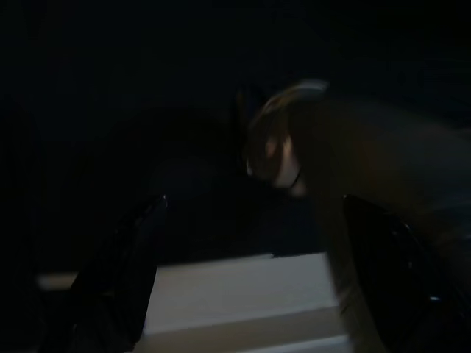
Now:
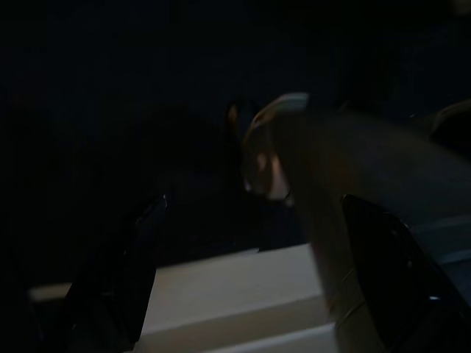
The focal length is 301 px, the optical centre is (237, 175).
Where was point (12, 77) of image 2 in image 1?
[62, 88]
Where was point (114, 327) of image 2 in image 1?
on the gripper
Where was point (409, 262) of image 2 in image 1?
on the gripper
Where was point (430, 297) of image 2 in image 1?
on the gripper
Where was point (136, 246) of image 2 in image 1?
on the gripper
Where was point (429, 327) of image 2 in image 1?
on the gripper
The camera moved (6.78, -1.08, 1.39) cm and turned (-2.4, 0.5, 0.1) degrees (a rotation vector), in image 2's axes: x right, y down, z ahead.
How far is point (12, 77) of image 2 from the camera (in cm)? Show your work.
In image 1: (62, 88)
Lens distortion: small
Without the rotation = (62, 88) rotated by (2.4, -0.5, -0.1) degrees = (56, 74)
Shift in x = 56 - 12 = 44 px
Pixels from centre = 56 - 237 = -181 px
Depth = (focal length × move right - pixels from centre × move ahead) / shift = (301 × 6.78 - (-181) × 1.39) / 44 = (2040.78 - (-251.59)) / 44 = 2292.37 / 44 = 52.1 cm
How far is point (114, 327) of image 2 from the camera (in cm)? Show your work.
In image 1: it moves with the camera, so can't triangulate
Estimated depth ≈ 7.1 cm
